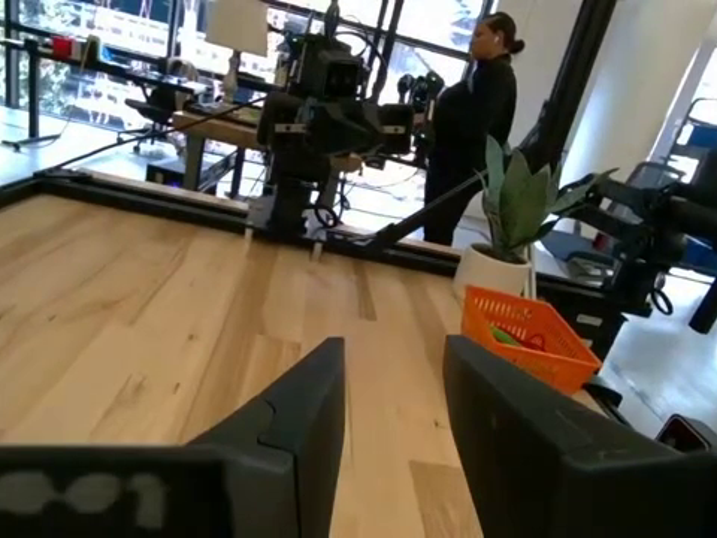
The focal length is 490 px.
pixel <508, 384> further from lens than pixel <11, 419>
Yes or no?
No.
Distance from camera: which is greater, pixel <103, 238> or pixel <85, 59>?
Pixel <85, 59>.
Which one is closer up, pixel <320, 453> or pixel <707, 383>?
Pixel <320, 453>.
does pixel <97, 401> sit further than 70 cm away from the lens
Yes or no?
No.
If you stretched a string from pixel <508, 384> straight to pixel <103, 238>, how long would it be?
62.9 cm.
